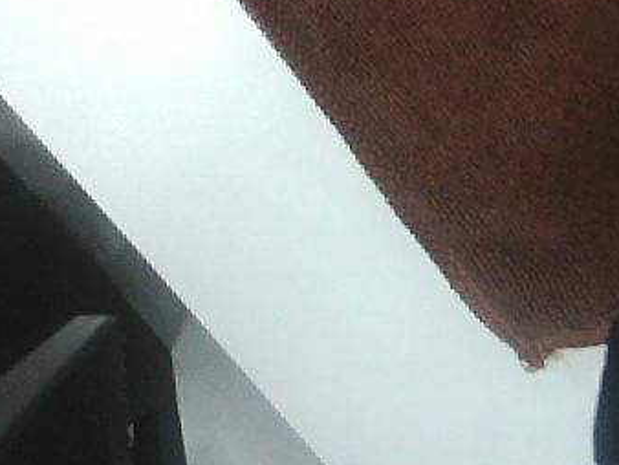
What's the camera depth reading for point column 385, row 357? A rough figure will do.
7 in
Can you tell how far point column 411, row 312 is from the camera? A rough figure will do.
6 in
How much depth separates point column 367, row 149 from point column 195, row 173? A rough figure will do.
1 in
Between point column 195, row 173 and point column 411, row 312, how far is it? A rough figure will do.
2 in
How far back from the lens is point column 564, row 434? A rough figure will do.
6 in
